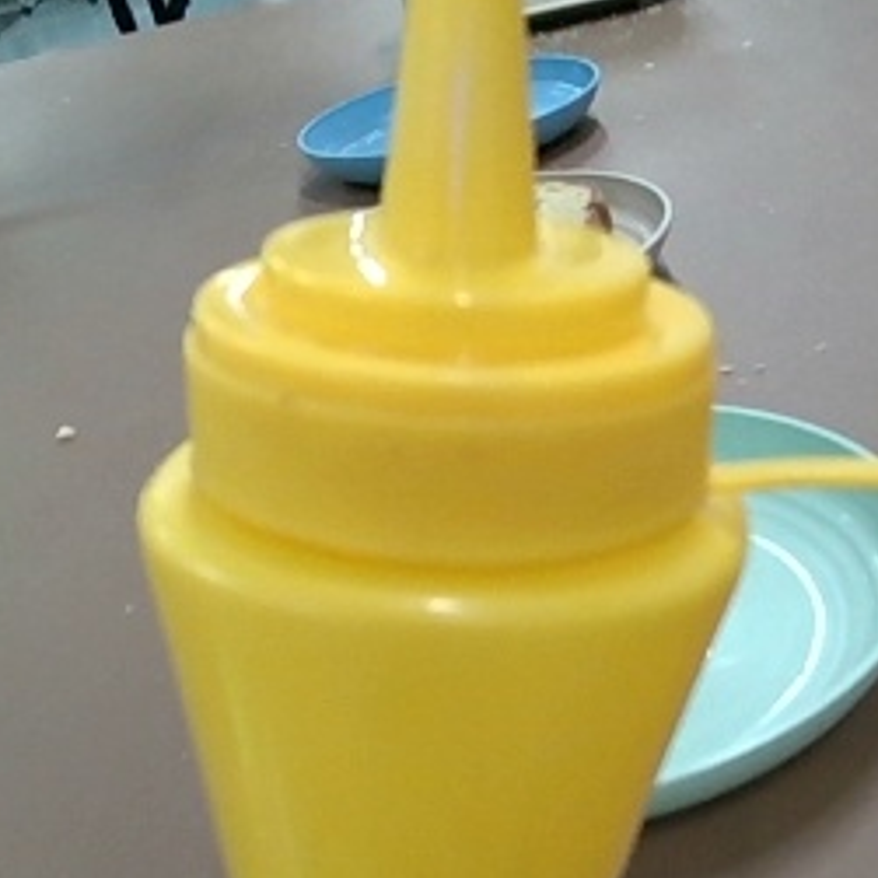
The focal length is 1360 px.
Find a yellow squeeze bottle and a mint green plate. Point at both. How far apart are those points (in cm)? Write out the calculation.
Yellow squeeze bottle: pixel (442, 554), depth ~ 7.8 cm
Mint green plate: pixel (834, 582), depth ~ 38.0 cm
Offset in the image plane ~ 9.2 cm
Depth offset = 38.0 - 7.8 = 30.2 cm
Total distance = sqrt(offset in the image plane**2 + depth offset**2) = sqrt(9.2**2 + 30.2**2) = 31.6 cm
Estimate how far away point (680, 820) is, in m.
0.33
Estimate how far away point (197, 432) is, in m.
0.08
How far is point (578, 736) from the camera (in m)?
0.08
